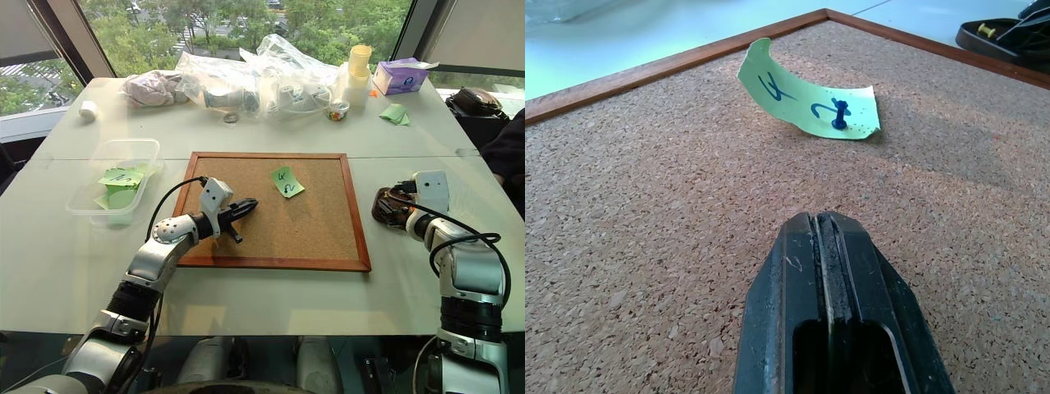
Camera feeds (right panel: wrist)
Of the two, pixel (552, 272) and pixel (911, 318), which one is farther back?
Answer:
Pixel (552, 272).
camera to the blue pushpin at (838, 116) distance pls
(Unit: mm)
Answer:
Around 160 millimeters.
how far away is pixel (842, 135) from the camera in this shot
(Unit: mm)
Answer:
Around 156 millimeters.
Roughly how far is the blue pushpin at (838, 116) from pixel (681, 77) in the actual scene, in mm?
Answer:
Around 97 millimeters.
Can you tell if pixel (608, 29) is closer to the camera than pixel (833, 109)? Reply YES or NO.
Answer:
NO.
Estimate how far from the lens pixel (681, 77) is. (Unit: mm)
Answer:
Around 188 millimeters.
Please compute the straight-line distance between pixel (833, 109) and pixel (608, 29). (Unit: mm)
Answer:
Around 213 millimeters.
